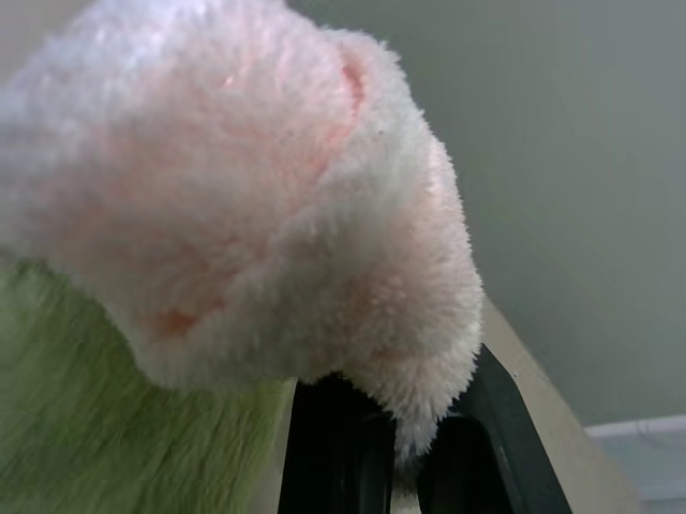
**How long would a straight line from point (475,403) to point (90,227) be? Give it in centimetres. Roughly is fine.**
6

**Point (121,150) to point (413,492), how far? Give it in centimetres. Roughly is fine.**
7

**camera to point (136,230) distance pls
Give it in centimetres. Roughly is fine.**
6

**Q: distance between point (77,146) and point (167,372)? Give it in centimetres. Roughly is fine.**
4

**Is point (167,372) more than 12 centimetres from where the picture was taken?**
no

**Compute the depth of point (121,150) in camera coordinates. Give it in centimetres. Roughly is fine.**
6

